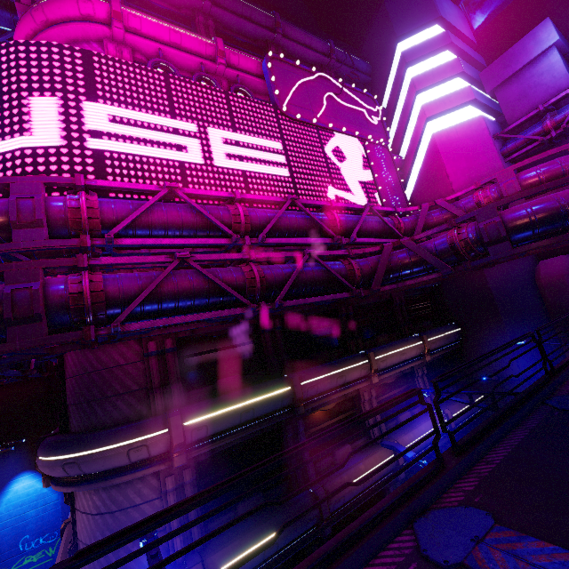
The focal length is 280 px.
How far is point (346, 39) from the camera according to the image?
36.0m

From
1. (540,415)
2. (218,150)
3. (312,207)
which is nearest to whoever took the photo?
(540,415)

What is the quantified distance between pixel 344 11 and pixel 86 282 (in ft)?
147

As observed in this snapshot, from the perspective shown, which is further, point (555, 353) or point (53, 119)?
point (555, 353)

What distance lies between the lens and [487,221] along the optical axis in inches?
438

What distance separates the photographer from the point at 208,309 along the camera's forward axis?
10.8 meters

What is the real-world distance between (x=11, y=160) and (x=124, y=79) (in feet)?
17.7

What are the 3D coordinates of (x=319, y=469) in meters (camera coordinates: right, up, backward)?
(1.62, -8.58, -13.16)

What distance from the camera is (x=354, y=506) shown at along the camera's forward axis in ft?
11.6

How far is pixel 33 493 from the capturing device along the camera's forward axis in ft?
57.1

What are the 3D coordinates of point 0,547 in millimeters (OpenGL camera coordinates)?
(-16147, -14934, -16172)

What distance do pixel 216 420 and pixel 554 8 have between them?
38201 mm

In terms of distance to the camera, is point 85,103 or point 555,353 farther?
point 555,353

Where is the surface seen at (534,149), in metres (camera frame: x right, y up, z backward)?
(16.71, 9.00, -19.00)

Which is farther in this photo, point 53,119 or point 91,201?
point 53,119

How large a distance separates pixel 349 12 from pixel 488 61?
59.6 feet

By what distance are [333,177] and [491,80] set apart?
15.0m

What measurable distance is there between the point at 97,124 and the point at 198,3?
12.6m

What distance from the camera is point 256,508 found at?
117 inches

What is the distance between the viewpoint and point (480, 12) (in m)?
27.0

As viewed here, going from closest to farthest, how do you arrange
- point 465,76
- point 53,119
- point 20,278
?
point 20,278
point 53,119
point 465,76

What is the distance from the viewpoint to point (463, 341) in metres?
20.5

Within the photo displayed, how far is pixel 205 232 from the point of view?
10461 millimetres
